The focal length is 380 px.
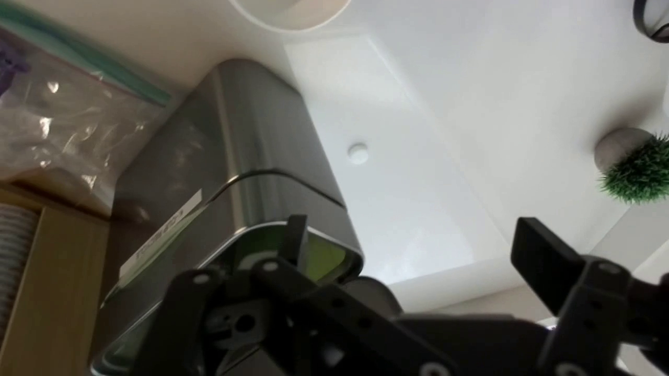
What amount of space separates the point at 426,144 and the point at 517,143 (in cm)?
16.8

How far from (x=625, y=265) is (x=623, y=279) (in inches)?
39.49

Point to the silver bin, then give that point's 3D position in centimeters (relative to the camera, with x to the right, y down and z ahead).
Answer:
(263, 122), at (-5.9, -5.3, 30.8)

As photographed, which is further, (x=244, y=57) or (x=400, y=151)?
(x=400, y=151)

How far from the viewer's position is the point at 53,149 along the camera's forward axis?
0.384 meters

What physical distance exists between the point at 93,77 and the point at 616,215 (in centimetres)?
106.3

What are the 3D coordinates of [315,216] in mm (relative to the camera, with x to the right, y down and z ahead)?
(-15, 19, 267)

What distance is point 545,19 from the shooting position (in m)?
0.445

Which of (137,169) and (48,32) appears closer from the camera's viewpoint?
(48,32)

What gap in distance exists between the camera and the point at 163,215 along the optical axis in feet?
1.025

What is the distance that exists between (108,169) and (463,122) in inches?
17.70

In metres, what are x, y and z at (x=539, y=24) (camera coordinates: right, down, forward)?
(0.237, -0.194, 0.449)

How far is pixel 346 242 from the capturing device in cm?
27.9

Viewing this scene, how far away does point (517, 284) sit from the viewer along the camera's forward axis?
3.447ft

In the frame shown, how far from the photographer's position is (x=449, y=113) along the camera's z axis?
20.21 inches

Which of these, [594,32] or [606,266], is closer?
[606,266]

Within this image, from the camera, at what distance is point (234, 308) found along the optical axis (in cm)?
11.1

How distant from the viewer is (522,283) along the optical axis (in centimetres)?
103.4
